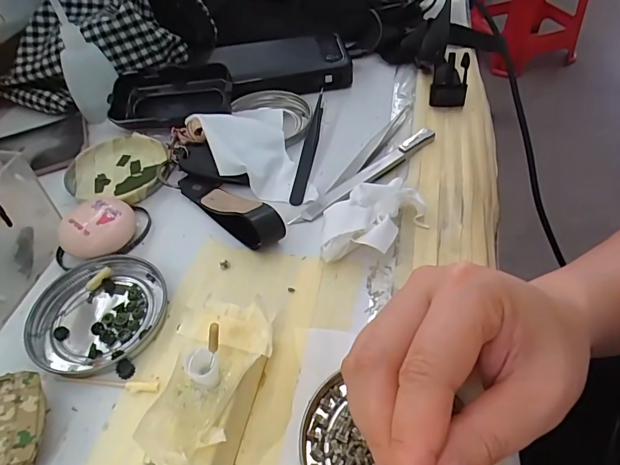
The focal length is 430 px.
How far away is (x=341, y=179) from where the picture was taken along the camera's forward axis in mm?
324

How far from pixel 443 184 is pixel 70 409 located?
0.27 m

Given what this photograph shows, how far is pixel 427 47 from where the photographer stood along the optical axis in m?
0.41

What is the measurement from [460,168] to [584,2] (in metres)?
2.06

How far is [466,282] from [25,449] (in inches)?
8.12

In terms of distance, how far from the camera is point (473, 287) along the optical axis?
0.525 feet

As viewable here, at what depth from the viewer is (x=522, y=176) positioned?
1.37 meters

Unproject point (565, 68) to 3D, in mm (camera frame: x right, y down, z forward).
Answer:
(1139, -731, 1927)

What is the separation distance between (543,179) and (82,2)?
1779 mm

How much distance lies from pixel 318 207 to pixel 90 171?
0.643 ft

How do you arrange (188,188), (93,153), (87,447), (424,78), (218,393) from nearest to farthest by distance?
(218,393)
(87,447)
(188,188)
(93,153)
(424,78)

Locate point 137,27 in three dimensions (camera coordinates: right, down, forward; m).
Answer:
(-0.154, -0.183, 0.384)

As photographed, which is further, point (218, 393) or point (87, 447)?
point (87, 447)

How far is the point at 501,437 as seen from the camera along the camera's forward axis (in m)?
0.14

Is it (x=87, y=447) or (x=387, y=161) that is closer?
(x=87, y=447)

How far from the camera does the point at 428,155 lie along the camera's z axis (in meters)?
0.33

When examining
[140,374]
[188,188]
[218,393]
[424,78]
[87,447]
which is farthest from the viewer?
[424,78]

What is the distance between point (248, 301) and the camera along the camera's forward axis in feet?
0.87

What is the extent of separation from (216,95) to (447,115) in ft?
0.67

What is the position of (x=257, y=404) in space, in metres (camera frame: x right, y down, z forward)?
(-0.027, 0.088, 0.220)

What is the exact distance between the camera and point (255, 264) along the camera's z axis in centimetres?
28.2

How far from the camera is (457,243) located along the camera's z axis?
0.28m

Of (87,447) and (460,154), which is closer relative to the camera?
(87,447)
